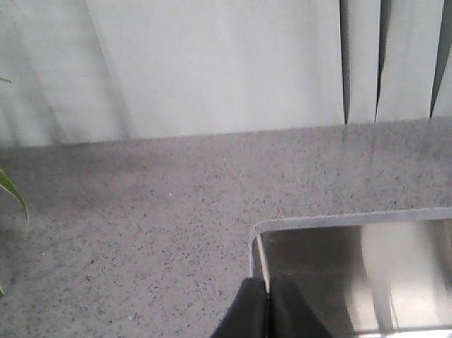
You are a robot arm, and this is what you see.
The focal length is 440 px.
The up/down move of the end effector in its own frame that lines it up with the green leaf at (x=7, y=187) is 5.9 cm down.
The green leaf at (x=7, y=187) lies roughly 33.7 cm from the fingertips.
